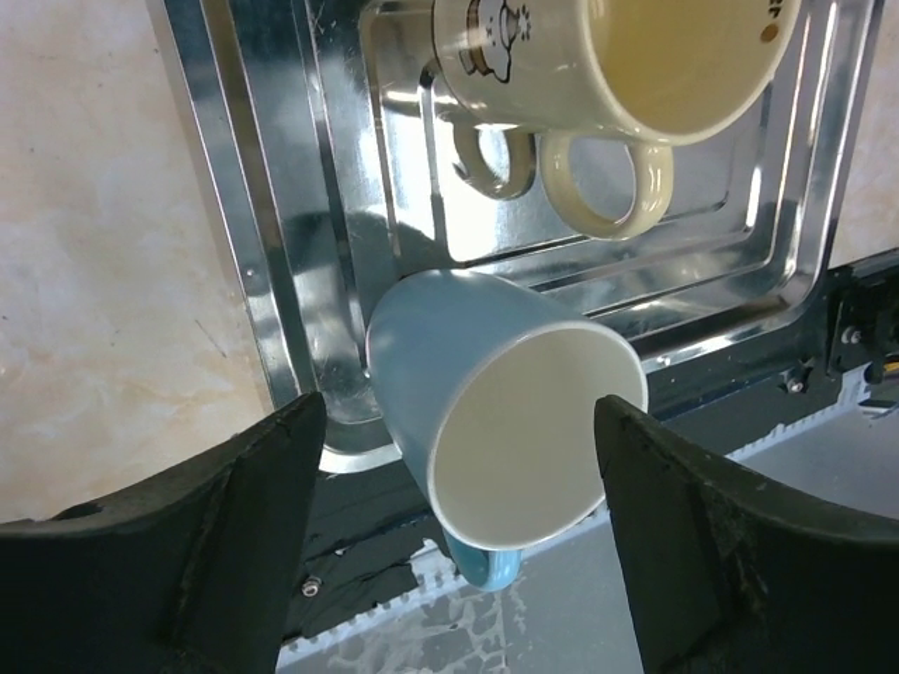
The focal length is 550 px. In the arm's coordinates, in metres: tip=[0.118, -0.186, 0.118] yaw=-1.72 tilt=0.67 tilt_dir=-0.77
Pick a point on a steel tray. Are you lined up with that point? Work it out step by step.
Steel tray: at (313, 97)
Where the gripper would land if it went straight down: (436, 384)
Error right in the picture: about -0.014 m
Error up in the picture: about 0.084 m
Picture right, in the arm's axes = (cos(yaw), sin(yaw)) = (cos(-1.72), sin(-1.72)) = (-0.149, -0.989)
Picture up, in the arm's axes = (-sin(yaw), cos(yaw)) = (0.989, -0.149)
Move = error right * picture right + error up * picture up = -0.014 * (-0.149, -0.989) + 0.084 * (0.989, -0.149) = (0.085, 0.001) m
Target = tip + move = (0.118, -0.186) + (0.085, 0.001) = (0.203, -0.185) m
Length of the move = sqrt(0.085^2 + 0.001^2) = 0.085 m
Lined up (within 0.02 m)? 0.085 >= 0.02, so no
